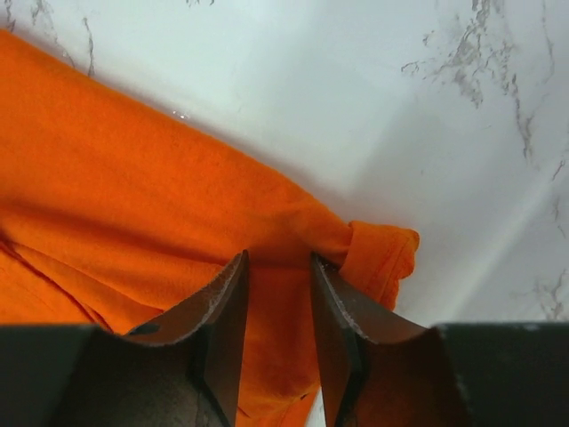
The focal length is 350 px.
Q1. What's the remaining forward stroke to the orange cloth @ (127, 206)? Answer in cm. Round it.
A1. 2 centimeters.

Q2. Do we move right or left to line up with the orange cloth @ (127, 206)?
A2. Left.

